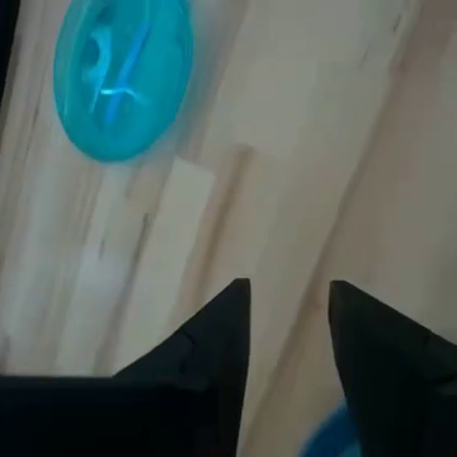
How far is the cyan plate at pixel (x=123, y=69) laterally from where the fingertips are? A rough figure will do. Reply in plain English.
Answer: Laterally, the cyan plate at pixel (x=123, y=69) lies away from the gripper tips by 12 cm to the left.
find the forward offset of the cyan plate at pixel (x=123, y=69) from the fingertips along the approach axis
A rough figure will do. Reply in plain English.
Answer: Along where the gripper points, the separation between its tips and the cyan plate at pixel (x=123, y=69) is 25 cm.
